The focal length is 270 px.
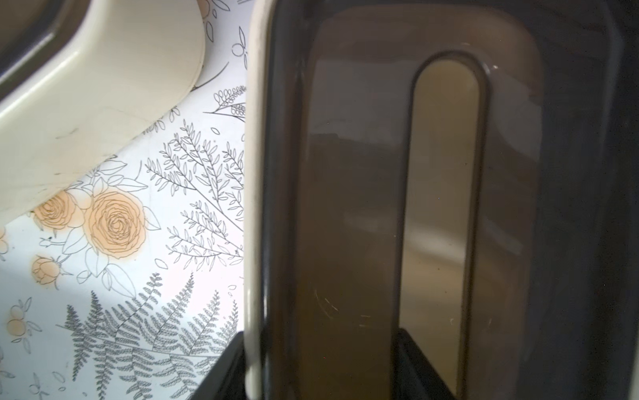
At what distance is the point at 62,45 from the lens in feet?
0.276

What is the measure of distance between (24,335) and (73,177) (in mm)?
119

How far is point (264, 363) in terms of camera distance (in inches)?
3.20

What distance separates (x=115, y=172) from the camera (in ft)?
0.525

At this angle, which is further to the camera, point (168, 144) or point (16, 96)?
point (168, 144)

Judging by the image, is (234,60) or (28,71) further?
(234,60)

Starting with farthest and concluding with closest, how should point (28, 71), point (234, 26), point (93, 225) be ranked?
point (93, 225) > point (234, 26) > point (28, 71)

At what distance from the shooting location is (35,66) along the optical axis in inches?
3.36

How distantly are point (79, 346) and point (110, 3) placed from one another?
0.197 m

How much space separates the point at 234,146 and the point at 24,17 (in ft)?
0.288

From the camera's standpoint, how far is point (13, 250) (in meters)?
0.170

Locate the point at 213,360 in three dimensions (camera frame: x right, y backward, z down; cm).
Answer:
(-6.8, -17.2, 9.6)

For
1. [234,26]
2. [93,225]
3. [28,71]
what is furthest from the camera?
[93,225]

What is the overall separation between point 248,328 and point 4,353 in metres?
0.223

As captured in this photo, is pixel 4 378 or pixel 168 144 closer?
pixel 168 144

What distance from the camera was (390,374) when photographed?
0.076 metres

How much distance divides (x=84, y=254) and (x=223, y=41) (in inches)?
5.91

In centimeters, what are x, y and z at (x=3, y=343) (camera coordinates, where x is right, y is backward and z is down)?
(-21.1, -17.8, 8.9)

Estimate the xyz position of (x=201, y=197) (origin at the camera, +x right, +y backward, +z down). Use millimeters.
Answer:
(-71, -159, -2)

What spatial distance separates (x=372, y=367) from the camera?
0.088 meters

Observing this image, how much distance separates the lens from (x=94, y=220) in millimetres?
165

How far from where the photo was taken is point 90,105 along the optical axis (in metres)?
0.104

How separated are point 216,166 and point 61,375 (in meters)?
0.171
